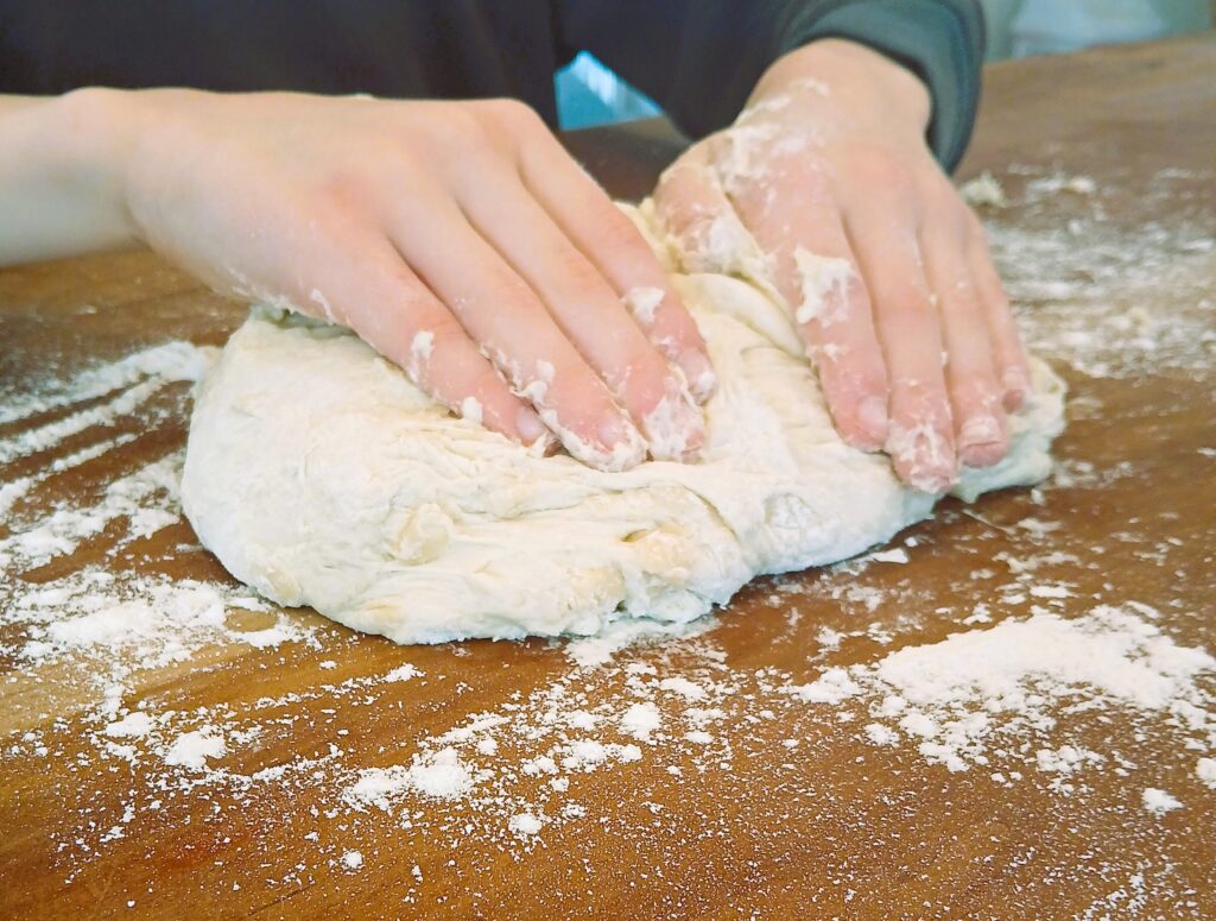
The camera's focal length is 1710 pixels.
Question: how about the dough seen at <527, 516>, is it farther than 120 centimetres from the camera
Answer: no

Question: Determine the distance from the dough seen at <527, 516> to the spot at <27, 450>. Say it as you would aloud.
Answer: twenty centimetres

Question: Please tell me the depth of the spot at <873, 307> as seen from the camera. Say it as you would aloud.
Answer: fifty-six centimetres

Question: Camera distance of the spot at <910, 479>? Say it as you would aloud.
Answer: fifty-four centimetres

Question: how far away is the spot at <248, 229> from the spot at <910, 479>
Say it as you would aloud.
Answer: twenty-two centimetres

